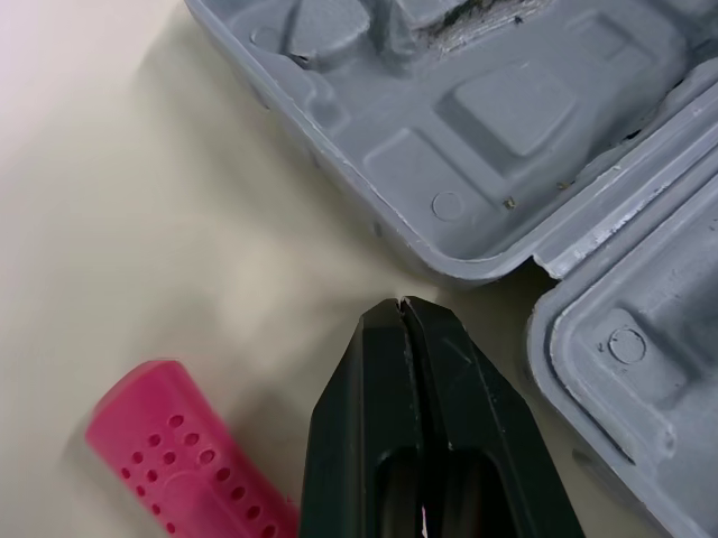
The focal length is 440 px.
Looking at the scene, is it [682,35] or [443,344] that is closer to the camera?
[443,344]

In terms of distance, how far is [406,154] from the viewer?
0.114m

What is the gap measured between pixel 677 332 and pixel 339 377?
7.2 cm

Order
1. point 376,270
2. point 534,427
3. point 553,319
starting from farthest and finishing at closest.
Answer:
point 376,270 > point 553,319 > point 534,427

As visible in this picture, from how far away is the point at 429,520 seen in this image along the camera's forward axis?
6.3 cm

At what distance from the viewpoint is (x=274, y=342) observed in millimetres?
102

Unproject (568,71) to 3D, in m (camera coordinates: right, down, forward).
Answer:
(0.056, -0.054, 0.119)

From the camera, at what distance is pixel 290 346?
10.2 centimetres

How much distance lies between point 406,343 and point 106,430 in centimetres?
6.4

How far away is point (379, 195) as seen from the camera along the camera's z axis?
9.7 centimetres

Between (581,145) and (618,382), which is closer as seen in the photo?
(618,382)

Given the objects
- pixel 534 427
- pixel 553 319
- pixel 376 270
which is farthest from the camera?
pixel 376 270

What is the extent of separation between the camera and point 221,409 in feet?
0.320

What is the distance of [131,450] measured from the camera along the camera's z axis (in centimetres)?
8.7

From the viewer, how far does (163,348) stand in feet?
0.339

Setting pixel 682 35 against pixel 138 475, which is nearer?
pixel 138 475

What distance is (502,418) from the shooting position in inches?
2.38

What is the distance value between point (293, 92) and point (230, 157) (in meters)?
0.024

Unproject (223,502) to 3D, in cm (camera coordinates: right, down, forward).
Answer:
(-2.6, 4.4, 8.5)

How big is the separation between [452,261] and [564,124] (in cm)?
5.5

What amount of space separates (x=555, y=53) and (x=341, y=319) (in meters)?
0.095

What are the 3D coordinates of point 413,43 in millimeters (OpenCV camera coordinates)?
(15, -63, 122)

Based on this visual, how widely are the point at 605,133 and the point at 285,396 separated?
0.102m
